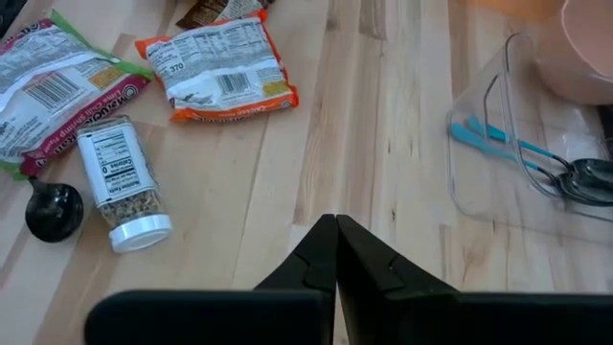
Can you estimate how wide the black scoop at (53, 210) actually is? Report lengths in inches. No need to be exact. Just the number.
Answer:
2
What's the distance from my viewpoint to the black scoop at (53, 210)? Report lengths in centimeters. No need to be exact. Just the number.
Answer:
24
